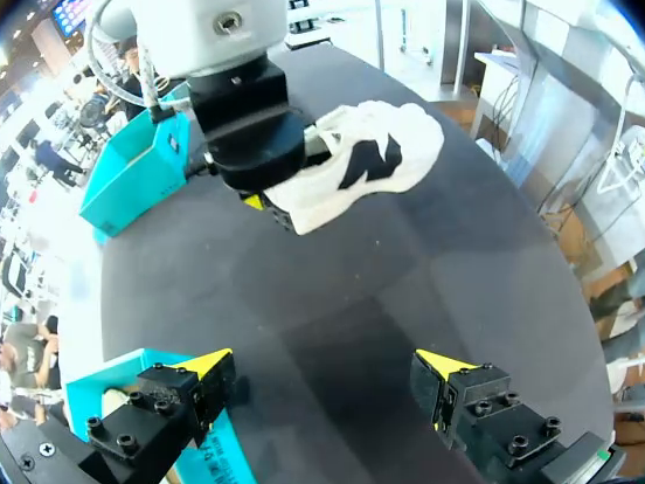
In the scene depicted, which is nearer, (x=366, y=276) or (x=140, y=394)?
(x=140, y=394)

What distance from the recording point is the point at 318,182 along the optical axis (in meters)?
0.270

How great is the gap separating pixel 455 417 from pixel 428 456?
28.8 cm

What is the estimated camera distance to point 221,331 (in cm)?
34.8

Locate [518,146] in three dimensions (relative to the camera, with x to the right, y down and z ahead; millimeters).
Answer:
(614, -317, 558)

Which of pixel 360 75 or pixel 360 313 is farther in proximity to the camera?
pixel 360 75

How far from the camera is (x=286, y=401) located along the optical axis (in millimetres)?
285

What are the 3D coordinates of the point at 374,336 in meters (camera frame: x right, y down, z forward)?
(0.070, 0.126, 0.310)

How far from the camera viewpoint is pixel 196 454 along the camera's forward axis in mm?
176

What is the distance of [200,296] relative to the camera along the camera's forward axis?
383 millimetres

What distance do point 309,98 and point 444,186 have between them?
442 millimetres

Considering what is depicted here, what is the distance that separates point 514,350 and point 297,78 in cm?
89.9

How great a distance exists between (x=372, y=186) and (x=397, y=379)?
0.255m

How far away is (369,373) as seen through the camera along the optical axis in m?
0.288

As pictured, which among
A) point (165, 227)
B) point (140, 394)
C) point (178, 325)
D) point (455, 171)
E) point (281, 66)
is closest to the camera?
point (140, 394)

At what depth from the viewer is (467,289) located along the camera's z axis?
1.031 ft

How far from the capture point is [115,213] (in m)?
0.466

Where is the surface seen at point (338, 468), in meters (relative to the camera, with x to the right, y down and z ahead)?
(0.021, 0.302, 0.228)

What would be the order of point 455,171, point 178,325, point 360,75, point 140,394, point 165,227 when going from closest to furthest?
point 140,394 < point 178,325 < point 455,171 < point 165,227 < point 360,75

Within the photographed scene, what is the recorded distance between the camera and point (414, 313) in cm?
31.5

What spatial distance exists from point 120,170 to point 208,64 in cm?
84.9

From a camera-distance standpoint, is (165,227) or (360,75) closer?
(165,227)

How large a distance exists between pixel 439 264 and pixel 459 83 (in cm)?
214.1
